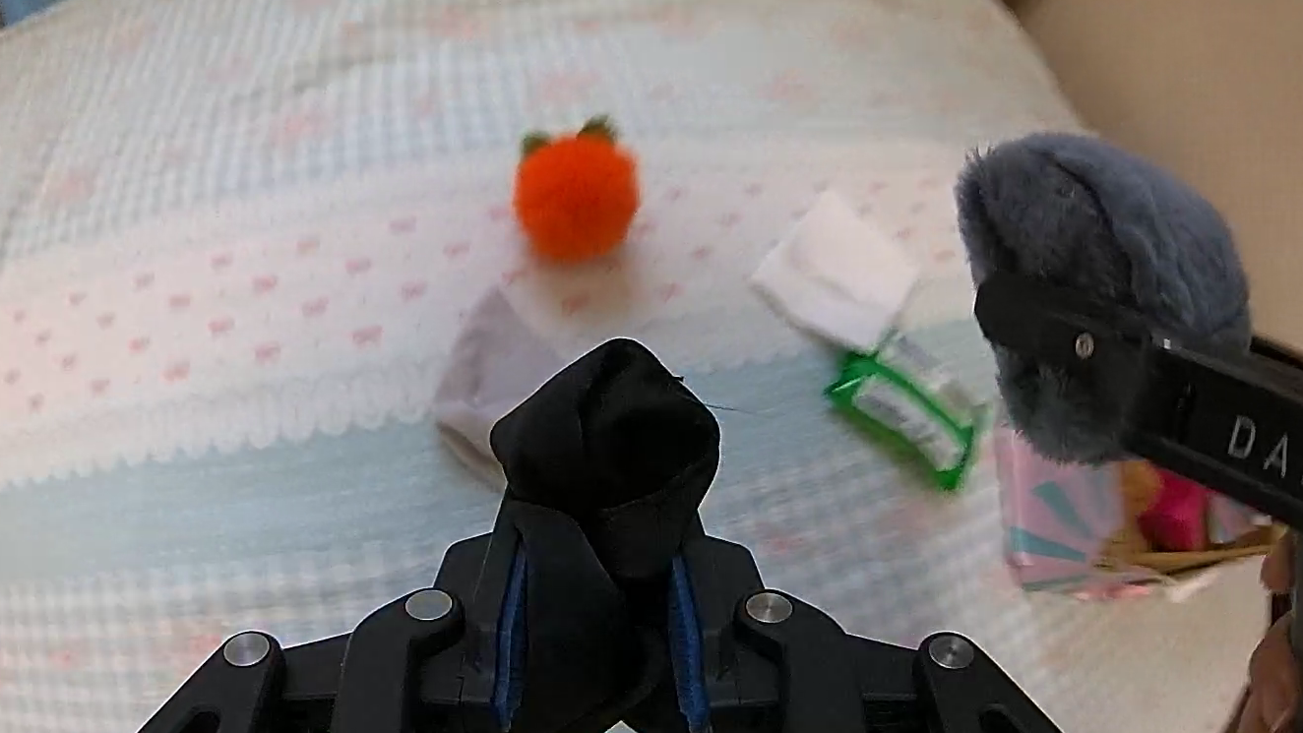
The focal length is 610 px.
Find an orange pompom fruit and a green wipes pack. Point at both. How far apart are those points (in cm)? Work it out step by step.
Orange pompom fruit: at (575, 197), depth ≈ 33.6 cm
Green wipes pack: at (897, 392), depth ≈ 35.2 cm
Offset in the image plane ≈ 23.2 cm
Depth offset = 35.2 - 33.6 = 1.6 cm
Straight-line distance = √(offset in the image plane² + depth offset²) = √(23.2² + 1.6²) = 23.3 cm
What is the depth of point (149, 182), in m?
0.351
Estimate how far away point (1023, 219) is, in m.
0.126
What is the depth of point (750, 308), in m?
0.381
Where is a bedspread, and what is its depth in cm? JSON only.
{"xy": [148, 280], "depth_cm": 31.9}
